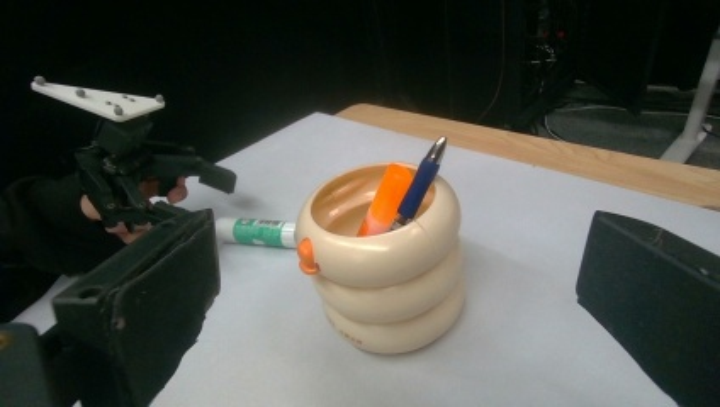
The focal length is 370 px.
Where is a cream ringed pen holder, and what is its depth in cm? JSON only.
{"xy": [388, 280], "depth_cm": 20.0}
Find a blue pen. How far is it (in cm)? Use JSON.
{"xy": [427, 173], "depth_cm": 22.1}
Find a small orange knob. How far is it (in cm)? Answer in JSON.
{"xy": [308, 267], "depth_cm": 21.2}
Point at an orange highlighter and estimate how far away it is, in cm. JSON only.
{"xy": [396, 180], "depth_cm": 23.9}
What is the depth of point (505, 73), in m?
1.415
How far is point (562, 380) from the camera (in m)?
0.211
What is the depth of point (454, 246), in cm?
22.0
